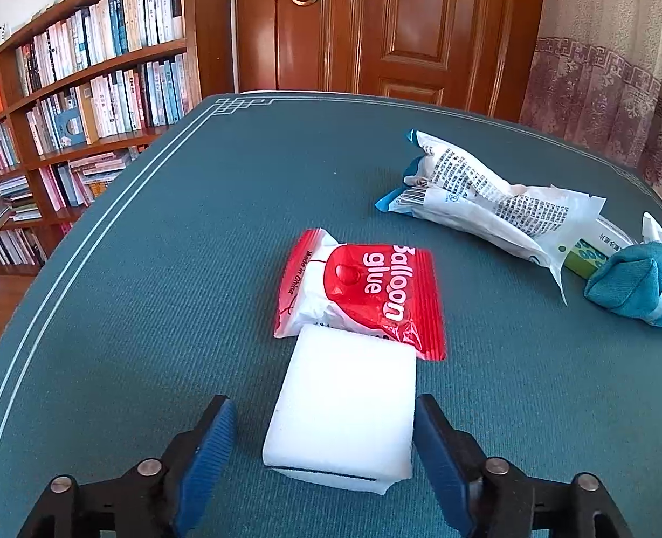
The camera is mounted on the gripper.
Query: Roughly how much farther back than the point at (298, 425) is the point at (62, 254)? (Unit: centimeters)
Result: 9.6 cm
Query: Compute the depth of the white sponge block @ (345, 398) in camera coordinates. (Unit: centimeters)
Result: 10.1 cm
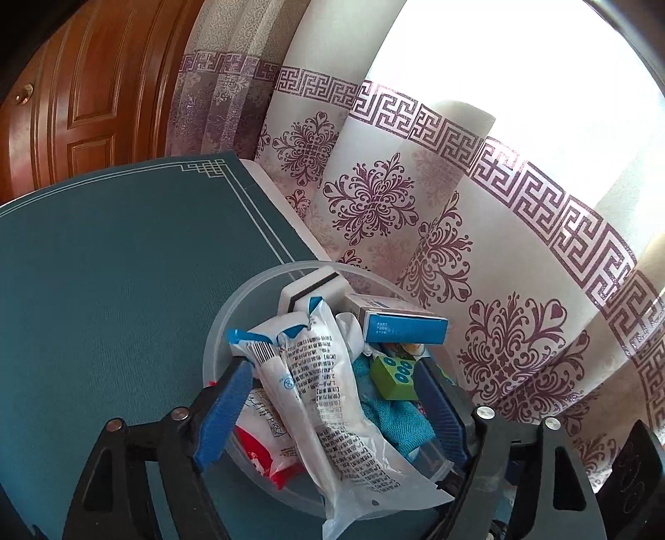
Query: Roughly how much farther back than the teal cloth @ (395, 419) is the patterned curtain @ (457, 216)? (Unit: centimeters)
Result: 7.7 cm
Query: Compute the depth of the point at (187, 101) in camera coordinates. (Unit: centimeters)
Result: 32.4 cm
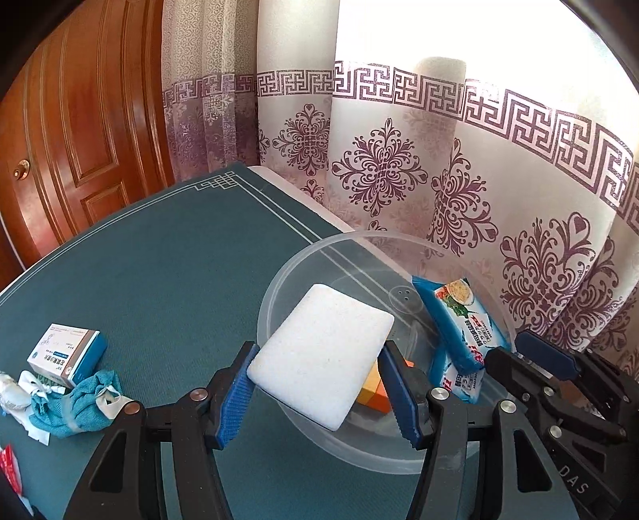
Query: Roughly how much farther back than the white sponge @ (322, 354) is the point at (354, 154)? (Unit: centimeters)
Result: 17.6 cm
Query: Compute the depth of the point at (377, 298) in camera coordinates. (Unit: centimeters)
Result: 23.7 cm
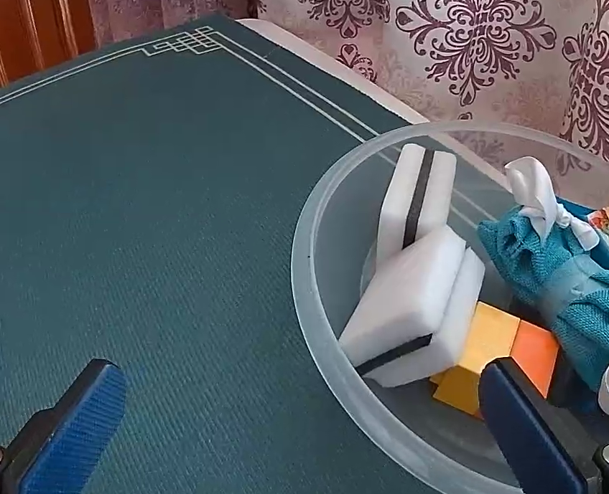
Query: Roughly how much farther back than the teal cloth pouch @ (589, 297) is the patterned curtain @ (518, 32)? (Unit: centimeters)
Result: 16.2 cm
Query: Compute the depth of the point at (175, 181) in camera coordinates. (Unit: centimeters)
Result: 26.3 cm
